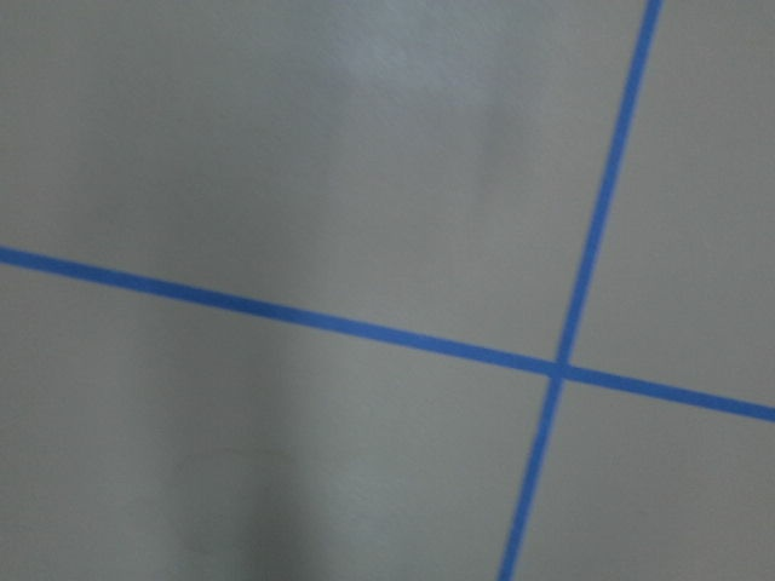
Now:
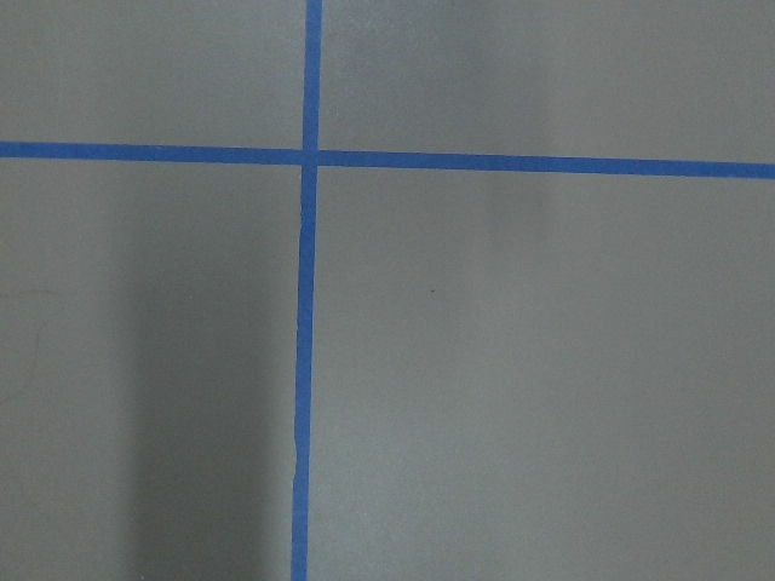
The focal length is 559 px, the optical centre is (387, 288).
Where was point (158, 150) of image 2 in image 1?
[415, 337]
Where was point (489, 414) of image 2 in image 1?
out of view
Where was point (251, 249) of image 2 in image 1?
[484, 447]
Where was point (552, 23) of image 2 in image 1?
out of view
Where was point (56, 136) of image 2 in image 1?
[318, 305]
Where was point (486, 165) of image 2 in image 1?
[717, 405]
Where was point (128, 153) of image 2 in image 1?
[386, 334]
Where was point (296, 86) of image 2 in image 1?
[559, 299]
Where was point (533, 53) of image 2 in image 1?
out of view
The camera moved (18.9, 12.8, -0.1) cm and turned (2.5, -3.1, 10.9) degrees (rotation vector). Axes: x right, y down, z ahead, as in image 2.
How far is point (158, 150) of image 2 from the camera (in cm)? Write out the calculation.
In image 1: (415, 337)
Lens distortion: small
With the camera's turn undone = (415, 337) rotated by (-2.5, 3.1, -10.9) degrees = (457, 353)
Shift in x = 457 - 158 = 299 px
Pixels from centre = 457 - 387 = 70 px
Depth = (focal length * move right - pixels from centre * move ahead) / shift = (559 * 18.9 - 70 * (-0.1)) / 299 = (10565.1 - (-7)) / 299 = 10572.1 / 299 = 35.4 cm
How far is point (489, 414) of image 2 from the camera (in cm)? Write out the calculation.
In image 1: out of view, so can't triangulate
Estimated depth ≈ 35.9 cm
